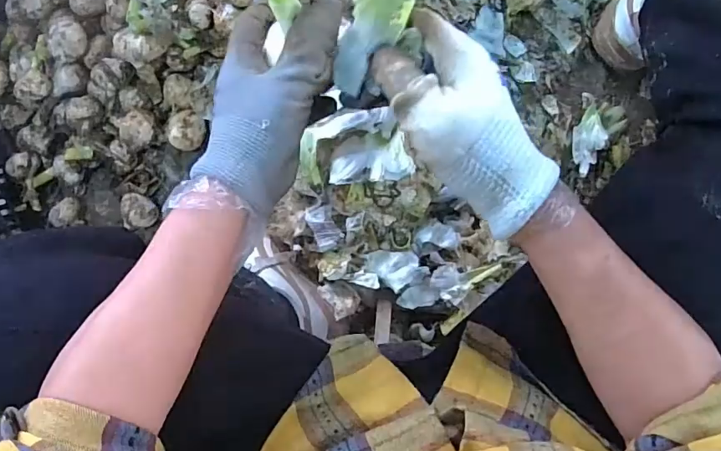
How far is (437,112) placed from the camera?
252 millimetres

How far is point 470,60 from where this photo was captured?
0.26 m

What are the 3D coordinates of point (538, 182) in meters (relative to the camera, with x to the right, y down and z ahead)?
(0.093, -0.024, 0.259)

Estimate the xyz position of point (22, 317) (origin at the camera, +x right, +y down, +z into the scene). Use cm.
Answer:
(-20.8, 5.1, 26.5)

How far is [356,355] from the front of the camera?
378 millimetres

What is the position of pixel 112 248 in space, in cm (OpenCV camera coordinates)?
(-15.0, 1.1, 28.9)

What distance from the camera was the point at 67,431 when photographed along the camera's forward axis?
0.22m

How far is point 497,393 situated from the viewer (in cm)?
33.1

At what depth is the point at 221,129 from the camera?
280 millimetres

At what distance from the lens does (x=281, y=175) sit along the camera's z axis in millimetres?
291

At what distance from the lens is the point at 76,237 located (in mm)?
283

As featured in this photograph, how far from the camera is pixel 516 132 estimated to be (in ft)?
0.86
